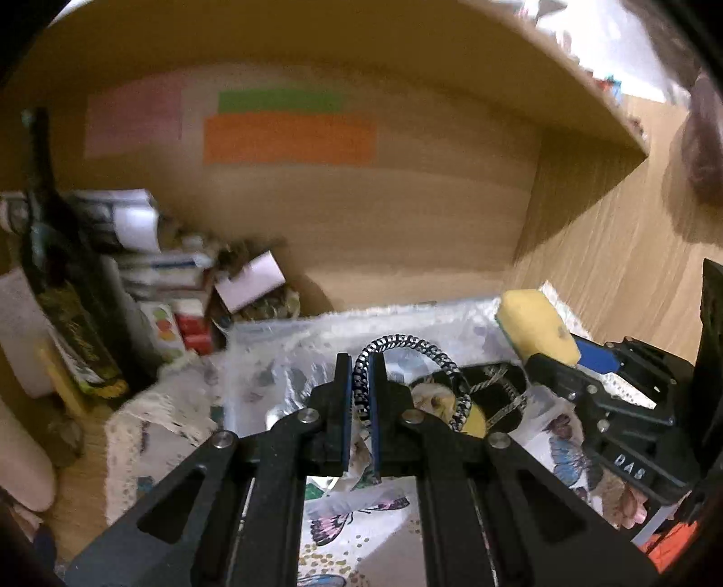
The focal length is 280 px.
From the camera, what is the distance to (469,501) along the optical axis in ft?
0.14

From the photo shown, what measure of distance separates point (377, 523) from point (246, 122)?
0.40m

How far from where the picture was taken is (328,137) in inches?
11.51

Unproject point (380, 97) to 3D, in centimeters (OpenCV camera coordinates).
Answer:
(2.3, -23.8, 28.0)

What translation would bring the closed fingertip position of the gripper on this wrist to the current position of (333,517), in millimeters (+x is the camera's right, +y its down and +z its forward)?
(-20, 132, 24)

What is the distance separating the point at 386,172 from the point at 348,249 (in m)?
0.12

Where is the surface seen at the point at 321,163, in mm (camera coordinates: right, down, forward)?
(-48, -154, 307)

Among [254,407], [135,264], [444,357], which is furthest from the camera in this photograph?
[254,407]

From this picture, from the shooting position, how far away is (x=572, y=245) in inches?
13.96

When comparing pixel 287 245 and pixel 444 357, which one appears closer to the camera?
pixel 444 357

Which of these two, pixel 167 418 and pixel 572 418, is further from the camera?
pixel 572 418

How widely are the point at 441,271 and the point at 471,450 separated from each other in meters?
0.41

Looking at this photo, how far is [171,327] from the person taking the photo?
0.22 m

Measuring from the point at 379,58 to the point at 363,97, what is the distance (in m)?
0.07

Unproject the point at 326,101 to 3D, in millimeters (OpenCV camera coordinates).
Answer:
(-41, -221, 266)

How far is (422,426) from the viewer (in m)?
0.07

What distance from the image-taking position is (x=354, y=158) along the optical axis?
1.036 ft

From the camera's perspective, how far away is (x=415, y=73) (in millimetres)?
249

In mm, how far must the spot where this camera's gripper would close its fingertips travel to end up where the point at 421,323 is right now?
258

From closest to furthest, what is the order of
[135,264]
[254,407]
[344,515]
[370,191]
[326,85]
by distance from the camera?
1. [344,515]
2. [135,264]
3. [254,407]
4. [326,85]
5. [370,191]

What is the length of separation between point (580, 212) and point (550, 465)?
1.213 feet

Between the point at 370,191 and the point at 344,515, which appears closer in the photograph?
the point at 344,515

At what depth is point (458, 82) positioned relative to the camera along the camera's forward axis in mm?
247

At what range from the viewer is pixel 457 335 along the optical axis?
358mm

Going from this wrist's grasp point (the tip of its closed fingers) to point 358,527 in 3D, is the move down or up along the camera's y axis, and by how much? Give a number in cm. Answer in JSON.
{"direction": "down", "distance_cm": 13.9}

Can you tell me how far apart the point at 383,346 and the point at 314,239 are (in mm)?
251

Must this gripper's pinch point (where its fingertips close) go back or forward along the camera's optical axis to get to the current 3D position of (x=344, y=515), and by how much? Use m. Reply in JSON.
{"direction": "forward", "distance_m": 0.027}
